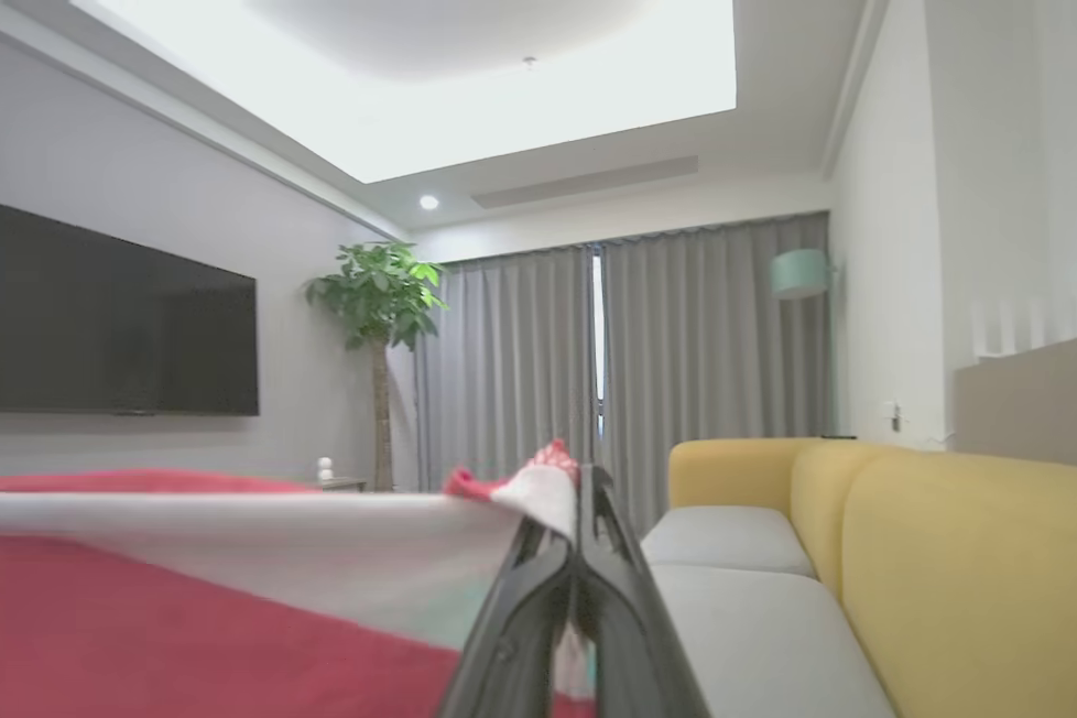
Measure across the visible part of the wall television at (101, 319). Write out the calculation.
Actual span ≈ 71.5 cm
Edge pixels: (99, 414), (103, 234)
Apparent span = √((103 - 99)² + (414 - 234)²) = 180 px
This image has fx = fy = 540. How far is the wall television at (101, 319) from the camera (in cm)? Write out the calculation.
Depth = focal length × actual span / apparent span = 540 × 71.5 / 180 = 214.5 cm
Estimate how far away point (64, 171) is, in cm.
201.3
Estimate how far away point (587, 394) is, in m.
3.793
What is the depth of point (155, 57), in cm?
214.3
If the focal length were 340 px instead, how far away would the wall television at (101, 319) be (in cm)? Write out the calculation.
Depth = focal length × actual span / apparent span = 340 × 71.5 / 180 = 135.1 cm
